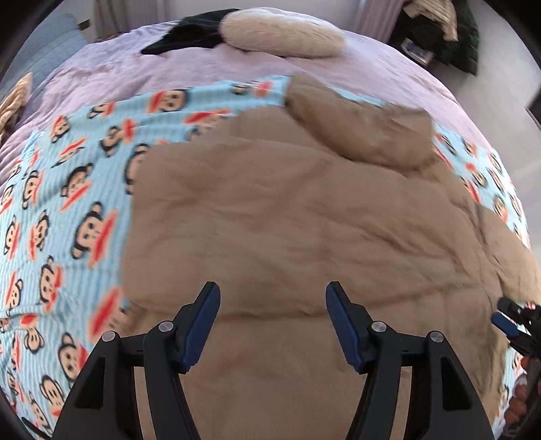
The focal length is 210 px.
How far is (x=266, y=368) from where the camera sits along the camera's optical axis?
0.449ft

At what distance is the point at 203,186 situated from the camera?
0.587 feet

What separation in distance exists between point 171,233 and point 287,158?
0.13 meters

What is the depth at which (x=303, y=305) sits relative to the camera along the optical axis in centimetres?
16.0

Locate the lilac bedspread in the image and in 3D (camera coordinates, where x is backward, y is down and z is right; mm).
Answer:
[169, 74], at (-333, -357, -236)

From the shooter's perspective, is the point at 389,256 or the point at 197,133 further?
the point at 197,133

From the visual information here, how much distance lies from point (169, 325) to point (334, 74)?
1.760 feet

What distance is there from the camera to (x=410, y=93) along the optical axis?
41.1cm

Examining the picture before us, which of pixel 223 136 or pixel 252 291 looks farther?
pixel 223 136

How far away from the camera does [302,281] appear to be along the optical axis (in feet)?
0.53

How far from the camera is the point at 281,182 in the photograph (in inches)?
7.29

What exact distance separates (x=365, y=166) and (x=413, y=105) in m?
0.40

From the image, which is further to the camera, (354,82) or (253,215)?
(354,82)

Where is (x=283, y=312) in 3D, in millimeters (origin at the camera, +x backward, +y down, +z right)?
(-158, 64, 9)

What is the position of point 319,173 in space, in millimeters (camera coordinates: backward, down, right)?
(-191, -55, 45)

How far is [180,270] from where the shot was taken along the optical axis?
0.511 ft

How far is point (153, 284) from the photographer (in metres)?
0.15

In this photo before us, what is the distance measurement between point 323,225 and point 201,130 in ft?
0.70
